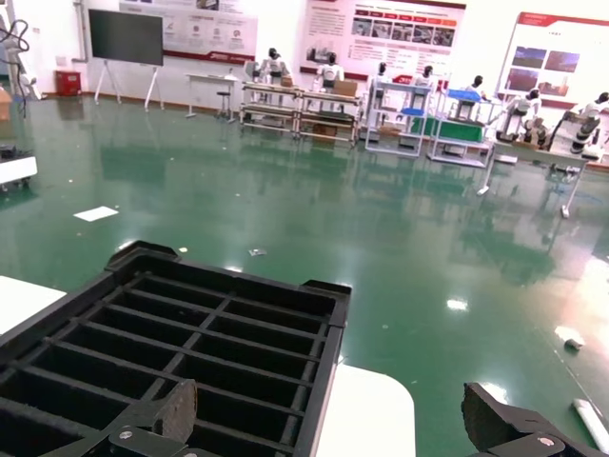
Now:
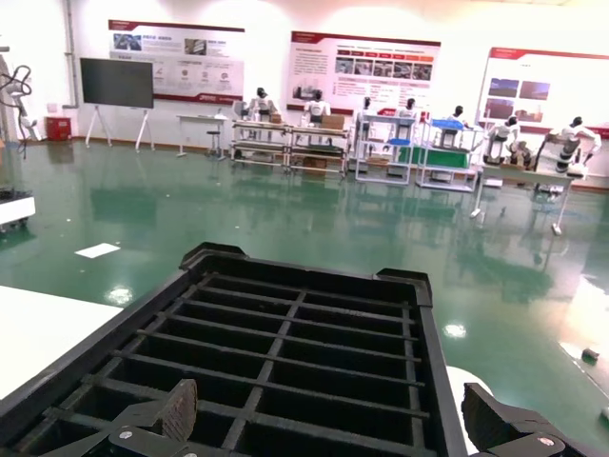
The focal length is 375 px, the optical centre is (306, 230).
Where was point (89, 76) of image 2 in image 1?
[98, 29]
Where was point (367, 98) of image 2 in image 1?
[383, 63]
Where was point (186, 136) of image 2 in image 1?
[196, 96]
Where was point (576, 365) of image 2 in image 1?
[556, 354]
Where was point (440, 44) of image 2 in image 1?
[465, 6]
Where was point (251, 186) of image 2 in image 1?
[260, 151]
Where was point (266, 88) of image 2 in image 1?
[279, 48]
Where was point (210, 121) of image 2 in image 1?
[221, 81]
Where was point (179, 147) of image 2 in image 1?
[188, 107]
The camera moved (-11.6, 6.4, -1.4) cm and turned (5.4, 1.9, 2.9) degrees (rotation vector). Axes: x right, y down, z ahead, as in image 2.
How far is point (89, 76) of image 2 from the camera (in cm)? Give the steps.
In image 1: (98, 29)
Lens distortion: small
With the camera's turn undone = (98, 29) rotated by (-5.4, -1.9, -2.9) degrees = (82, 80)
Parallax in x = 82 - 89 = -7 px, too small to triangulate
Depth ≈ 697.7 cm
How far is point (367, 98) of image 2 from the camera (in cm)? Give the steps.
In image 1: (383, 63)
Lens distortion: small
With the camera's turn undone = (383, 63) rotated by (-5.4, -1.9, -2.9) degrees = (360, 101)
Parallax in x = 360 - 367 = -7 px, too small to triangulate
Depth ≈ 676.4 cm
